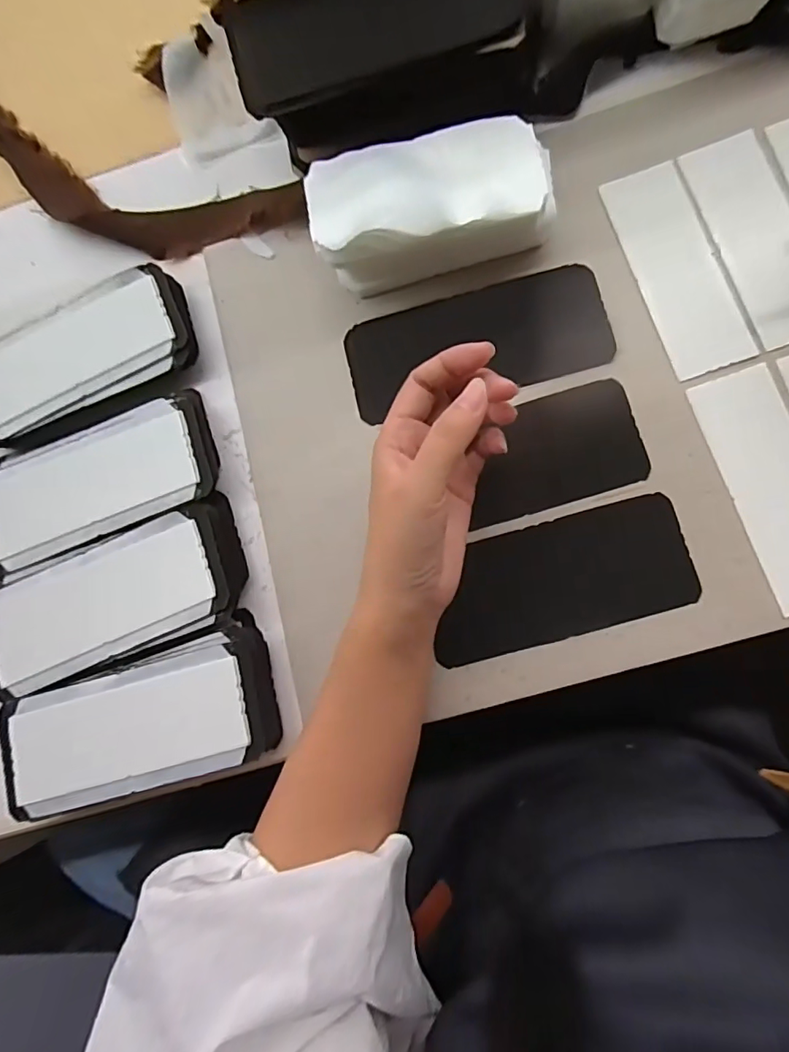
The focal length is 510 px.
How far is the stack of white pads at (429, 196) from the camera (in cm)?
32.8
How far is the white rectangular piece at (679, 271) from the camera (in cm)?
33.6
